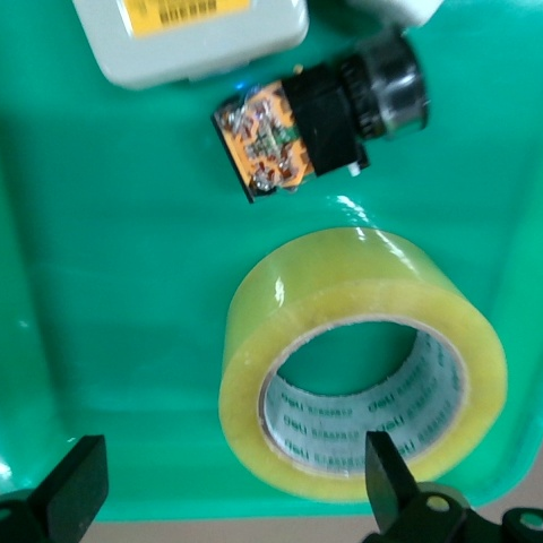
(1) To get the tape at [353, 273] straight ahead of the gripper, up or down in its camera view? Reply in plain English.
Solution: The gripper, to aim squarely at the tape at [353, 273], must move in the image up.
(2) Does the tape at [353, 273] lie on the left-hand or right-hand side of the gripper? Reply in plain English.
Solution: To line up with the tape at [353, 273], the gripper must shift right.
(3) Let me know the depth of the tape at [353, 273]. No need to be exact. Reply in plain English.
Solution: The camera sees the tape at [353, 273] at a depth of 15 cm.
